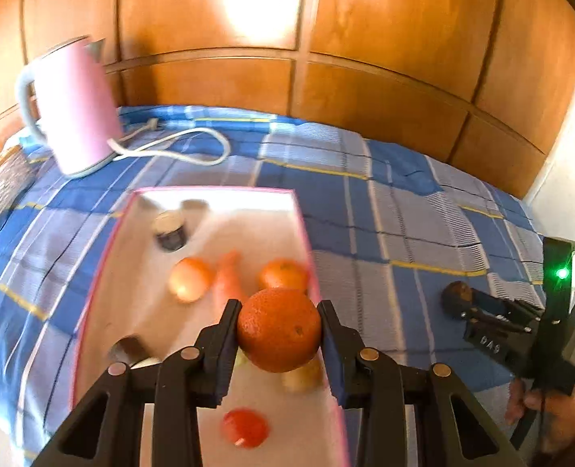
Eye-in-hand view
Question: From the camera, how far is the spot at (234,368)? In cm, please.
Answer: 16.7 cm

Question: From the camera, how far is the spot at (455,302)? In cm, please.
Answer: 20.9 cm

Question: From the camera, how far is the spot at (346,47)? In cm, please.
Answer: 34.9 cm

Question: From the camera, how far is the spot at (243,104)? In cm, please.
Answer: 44.4 cm

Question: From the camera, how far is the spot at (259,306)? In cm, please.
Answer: 9.6 cm

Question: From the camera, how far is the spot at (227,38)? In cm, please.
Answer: 34.1 cm

